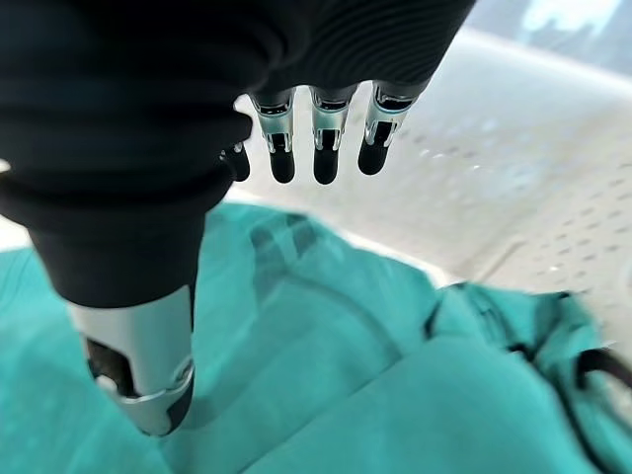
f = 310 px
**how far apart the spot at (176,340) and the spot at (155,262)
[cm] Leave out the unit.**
3.0

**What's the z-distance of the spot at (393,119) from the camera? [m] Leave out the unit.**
0.143

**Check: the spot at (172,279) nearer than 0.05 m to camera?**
No

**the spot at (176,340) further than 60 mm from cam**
Yes

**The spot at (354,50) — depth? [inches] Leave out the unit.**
3.6

